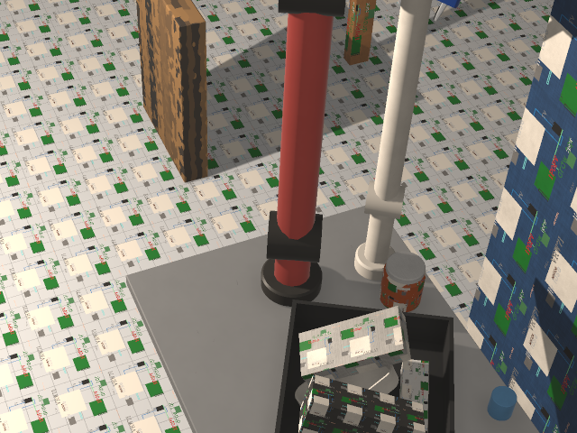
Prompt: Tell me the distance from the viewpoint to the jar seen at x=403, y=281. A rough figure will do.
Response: roughly 193 cm

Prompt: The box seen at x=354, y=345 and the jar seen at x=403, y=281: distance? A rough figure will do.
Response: roughly 21 cm

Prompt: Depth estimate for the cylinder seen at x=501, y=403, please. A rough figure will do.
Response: roughly 180 cm

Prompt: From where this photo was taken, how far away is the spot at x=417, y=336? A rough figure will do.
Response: roughly 194 cm

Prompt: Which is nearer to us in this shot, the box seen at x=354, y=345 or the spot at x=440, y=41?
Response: the box seen at x=354, y=345

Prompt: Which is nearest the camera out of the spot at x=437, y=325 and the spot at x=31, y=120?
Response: the spot at x=437, y=325

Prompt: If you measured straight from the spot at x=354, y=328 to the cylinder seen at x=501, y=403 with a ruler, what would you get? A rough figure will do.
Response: roughly 29 cm

